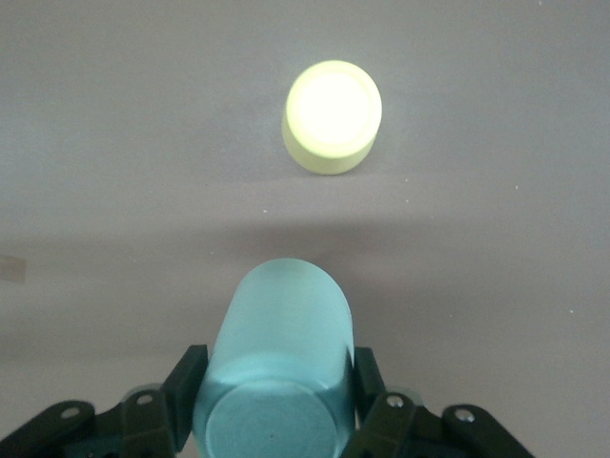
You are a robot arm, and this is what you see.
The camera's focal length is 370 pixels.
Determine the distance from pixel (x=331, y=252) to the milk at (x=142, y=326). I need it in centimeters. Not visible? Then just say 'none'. none
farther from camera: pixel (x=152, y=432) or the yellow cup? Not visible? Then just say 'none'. yellow cup
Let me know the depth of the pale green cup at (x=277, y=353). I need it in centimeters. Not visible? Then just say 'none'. 12.1
